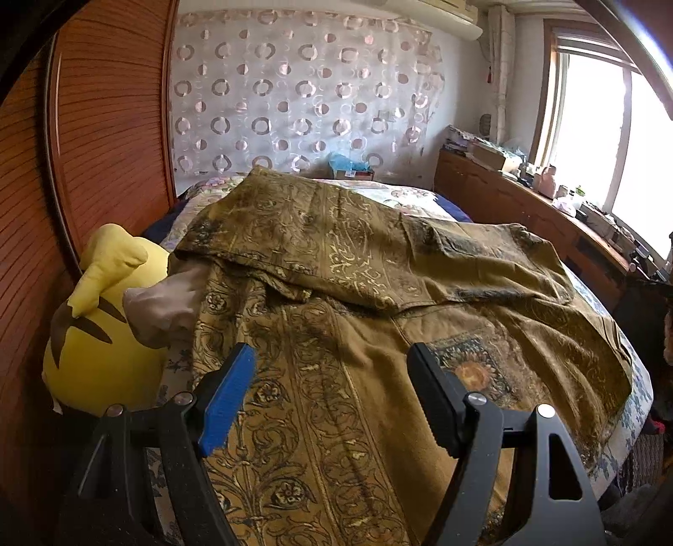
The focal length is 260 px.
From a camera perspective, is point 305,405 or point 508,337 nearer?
point 305,405

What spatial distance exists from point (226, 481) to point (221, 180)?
132.1cm

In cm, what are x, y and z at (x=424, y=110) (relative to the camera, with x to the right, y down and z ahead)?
(79.4, -143.9, 171.5)

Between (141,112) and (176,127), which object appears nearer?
(141,112)

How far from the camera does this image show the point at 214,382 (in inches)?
3.17

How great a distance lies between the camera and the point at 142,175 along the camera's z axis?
0.70 meters

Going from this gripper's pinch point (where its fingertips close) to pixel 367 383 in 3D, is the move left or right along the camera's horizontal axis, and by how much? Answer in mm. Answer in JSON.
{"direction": "right", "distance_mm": 26}

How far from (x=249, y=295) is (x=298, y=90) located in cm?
194.4

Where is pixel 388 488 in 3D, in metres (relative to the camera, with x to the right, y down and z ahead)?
(0.033, 0.117, 0.110)

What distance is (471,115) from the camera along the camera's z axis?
1788mm

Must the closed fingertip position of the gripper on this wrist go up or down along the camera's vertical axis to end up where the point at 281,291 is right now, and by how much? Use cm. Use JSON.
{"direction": "up", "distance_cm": 2.8}

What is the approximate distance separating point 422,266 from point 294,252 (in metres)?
0.14

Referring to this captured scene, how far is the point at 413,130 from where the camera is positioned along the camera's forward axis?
1.82 meters

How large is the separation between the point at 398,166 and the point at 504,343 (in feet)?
7.01

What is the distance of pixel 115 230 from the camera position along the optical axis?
1.118 feet

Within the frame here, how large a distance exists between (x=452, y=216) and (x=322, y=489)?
1364 millimetres

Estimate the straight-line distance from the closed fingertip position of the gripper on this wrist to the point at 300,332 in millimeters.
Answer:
58

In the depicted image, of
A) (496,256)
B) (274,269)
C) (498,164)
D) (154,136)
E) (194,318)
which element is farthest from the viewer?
(498,164)

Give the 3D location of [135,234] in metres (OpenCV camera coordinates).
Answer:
(-0.665, -0.163, 0.699)

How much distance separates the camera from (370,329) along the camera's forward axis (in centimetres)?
19.9

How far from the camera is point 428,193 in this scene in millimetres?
1451

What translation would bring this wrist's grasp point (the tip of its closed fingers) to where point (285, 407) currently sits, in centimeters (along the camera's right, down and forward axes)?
(-2.7, 4.3, 1.7)

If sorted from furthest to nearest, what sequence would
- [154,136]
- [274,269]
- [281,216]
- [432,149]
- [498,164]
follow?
[432,149] > [498,164] > [154,136] > [281,216] > [274,269]

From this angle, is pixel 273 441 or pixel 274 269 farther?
pixel 274 269

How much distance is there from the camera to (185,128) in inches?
58.29

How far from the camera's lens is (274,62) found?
1.33 meters

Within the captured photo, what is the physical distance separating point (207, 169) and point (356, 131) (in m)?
1.21
